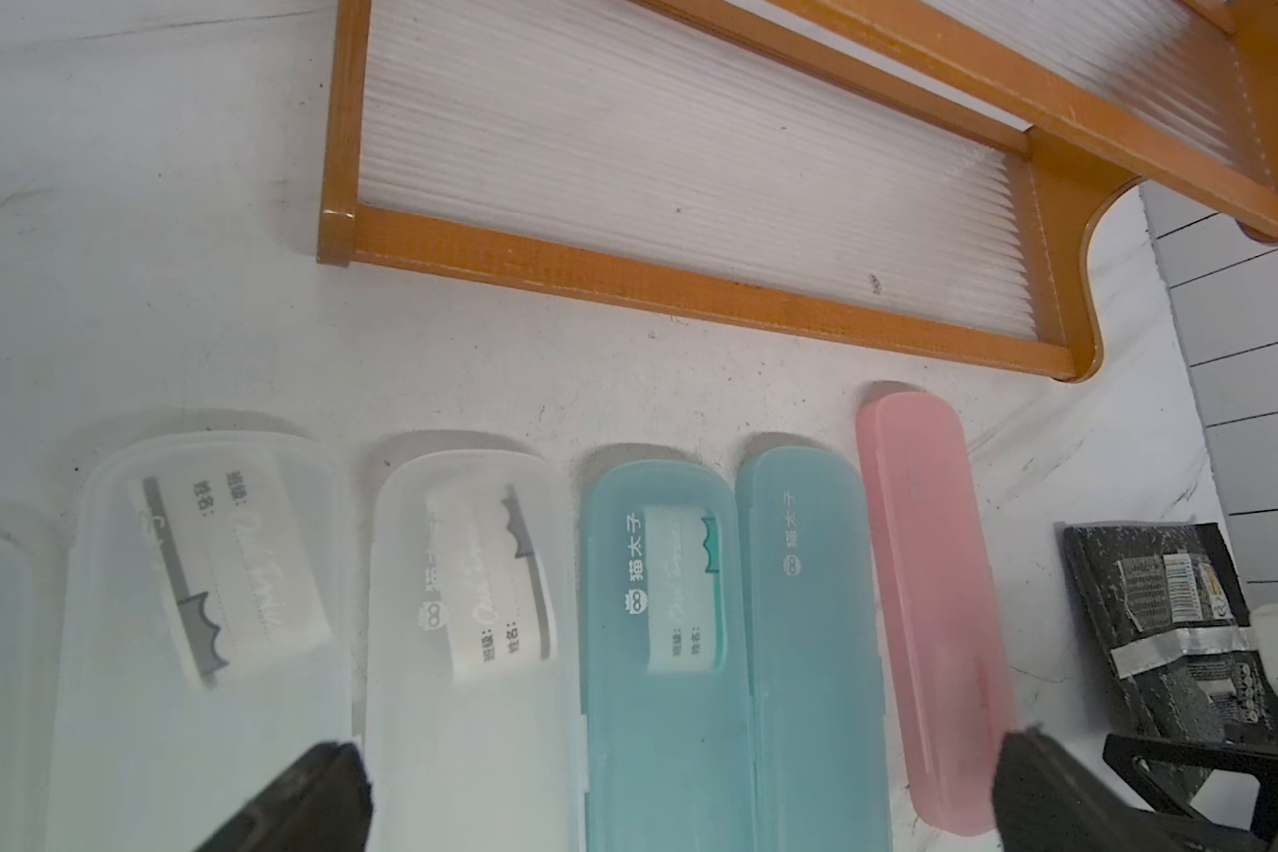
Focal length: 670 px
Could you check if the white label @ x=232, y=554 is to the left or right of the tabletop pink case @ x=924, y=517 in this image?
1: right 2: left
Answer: 2
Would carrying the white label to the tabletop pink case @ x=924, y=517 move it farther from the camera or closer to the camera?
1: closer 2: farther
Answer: 2
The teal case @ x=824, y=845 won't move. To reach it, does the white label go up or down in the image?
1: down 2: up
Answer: 1
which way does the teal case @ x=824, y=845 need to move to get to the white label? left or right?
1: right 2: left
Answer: 2
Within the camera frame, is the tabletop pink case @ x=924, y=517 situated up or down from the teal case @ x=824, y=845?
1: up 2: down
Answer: 1
